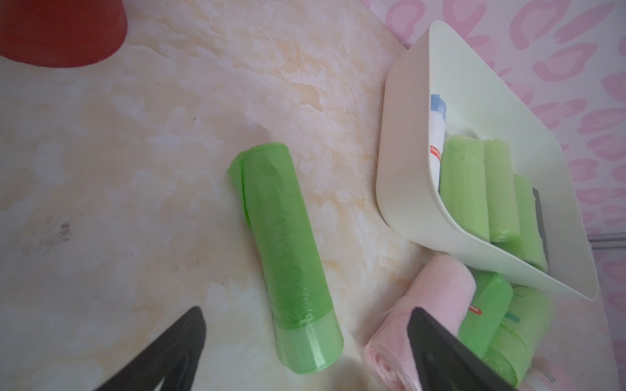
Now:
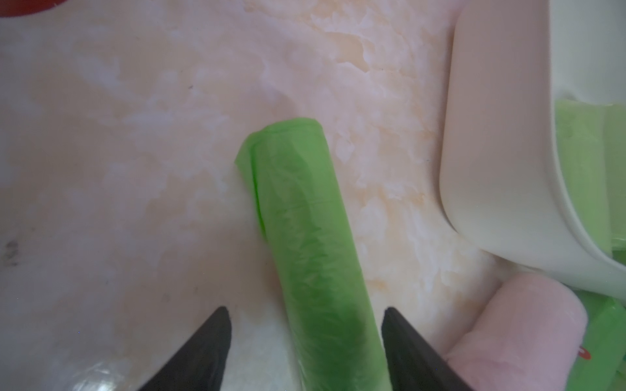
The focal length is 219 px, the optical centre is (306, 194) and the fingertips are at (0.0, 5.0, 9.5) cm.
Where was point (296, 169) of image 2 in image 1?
[271, 175]
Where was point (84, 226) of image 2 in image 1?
[116, 214]
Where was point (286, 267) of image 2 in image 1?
[264, 239]
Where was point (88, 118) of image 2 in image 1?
[120, 138]
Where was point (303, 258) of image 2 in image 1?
[275, 231]
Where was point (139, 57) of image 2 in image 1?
[158, 97]
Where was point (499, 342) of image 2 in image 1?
[415, 300]
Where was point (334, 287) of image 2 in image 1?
[297, 250]
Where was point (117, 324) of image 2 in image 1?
[139, 285]
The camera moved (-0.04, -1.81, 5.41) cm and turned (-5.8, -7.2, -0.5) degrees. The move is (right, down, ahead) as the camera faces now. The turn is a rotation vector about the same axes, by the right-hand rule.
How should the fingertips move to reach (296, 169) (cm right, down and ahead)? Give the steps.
Same point in image 1: (271, 175)
Lens distortion: small, but non-square pixels can throw off triangulation
Estimated depth ≈ 9.9 cm
Right of the camera = (x - centre x) · depth / focal length = (296 - 306) · 9.9 / 219 = -0.5 cm
Down from the camera = (y - centre y) · depth / focal length = (169 - 194) · 9.9 / 219 = -1.1 cm
From the fingertips = (right, down, depth) - fingertips = (-0.5, -1.1, 9.9) - (0.0, 5.0, 9.5) = (-0.5, -6.1, 0.4) cm
Between the fingers? no
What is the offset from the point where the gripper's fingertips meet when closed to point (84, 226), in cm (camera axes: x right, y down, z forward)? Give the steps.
Same point in image 1: (116, 214)
Lens distortion: small
Without the rotation = (116, 214) rotated by (5.8, 7.2, 0.5) degrees = (160, 190)
Parallax in x = 160 - 84 = 76 px
Pixels from centre = 160 - 306 = -146 px
Depth = (focal length · move right - pixels from centre · move ahead) / parallax = (219 · (-0.04) - (-146) · 5.41) / 76 = (-8.76 - (-789.86)) / 76 = 781.1 / 76 = 10.3 cm
Right of the camera = (x - centre x) · depth / focal length = (84 - 306) · 10.3 / 219 = -10.4 cm
Down from the camera = (y - centre y) · depth / focal length = (226 - 194) · 10.3 / 219 = 1.5 cm
From the fingertips = (right, down, depth) - fingertips = (-10.4, 1.5, 10.3) - (0.0, 5.0, 9.5) = (-10.4, -3.5, 0.8) cm
Between the fingers? no
